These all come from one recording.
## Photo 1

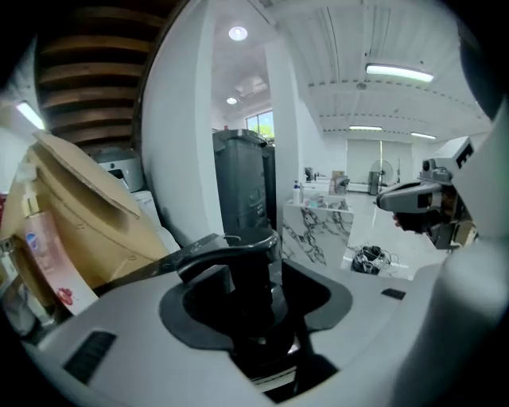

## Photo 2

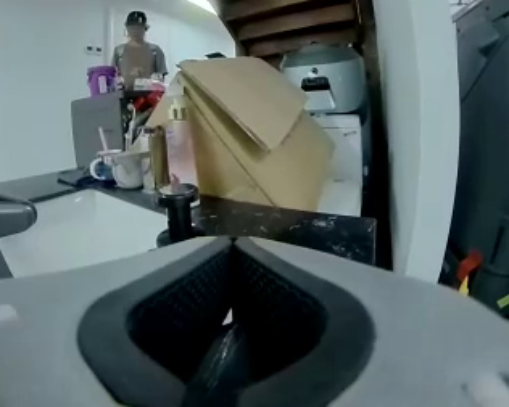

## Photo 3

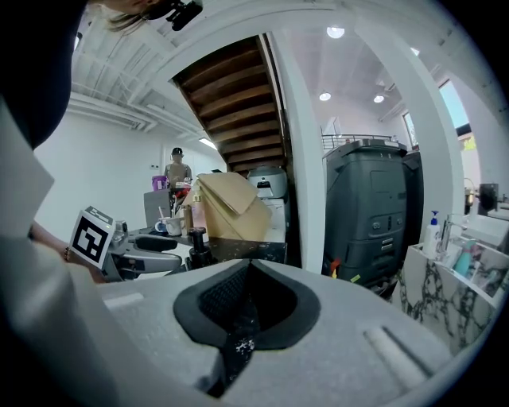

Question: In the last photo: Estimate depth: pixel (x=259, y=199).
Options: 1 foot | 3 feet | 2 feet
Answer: 3 feet

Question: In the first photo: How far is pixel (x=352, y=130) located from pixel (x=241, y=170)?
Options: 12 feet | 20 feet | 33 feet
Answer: 20 feet

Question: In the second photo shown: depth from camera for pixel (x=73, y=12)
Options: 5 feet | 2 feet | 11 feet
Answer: 5 feet

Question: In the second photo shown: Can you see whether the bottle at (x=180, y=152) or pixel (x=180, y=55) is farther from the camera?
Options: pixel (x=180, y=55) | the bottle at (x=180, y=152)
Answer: pixel (x=180, y=55)

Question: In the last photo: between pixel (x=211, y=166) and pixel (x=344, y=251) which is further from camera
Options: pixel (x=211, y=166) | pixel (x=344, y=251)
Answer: pixel (x=211, y=166)

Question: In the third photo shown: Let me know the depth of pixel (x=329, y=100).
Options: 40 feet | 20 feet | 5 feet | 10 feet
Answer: 10 feet

